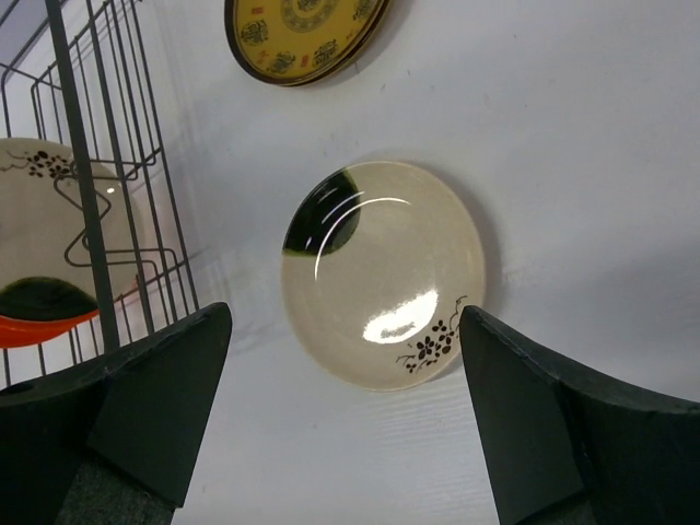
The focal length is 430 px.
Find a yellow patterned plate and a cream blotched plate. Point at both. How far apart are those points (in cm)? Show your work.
Yellow patterned plate: pixel (290, 43), depth ≈ 32.9 cm
Cream blotched plate: pixel (383, 254), depth ≈ 29.3 cm
Offset in the image plane ≈ 17.7 cm
Depth offset = 32.9 − 29.3 = 3.6 cm
Straight-line distance = √(offset in the image plane² + depth offset²) = √(17.7² + 3.6²) = 18.1 cm
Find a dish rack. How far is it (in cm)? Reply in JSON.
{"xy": [115, 123], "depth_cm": 46.2}
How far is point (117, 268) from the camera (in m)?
0.36
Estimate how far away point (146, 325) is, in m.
0.42
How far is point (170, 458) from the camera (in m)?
0.10
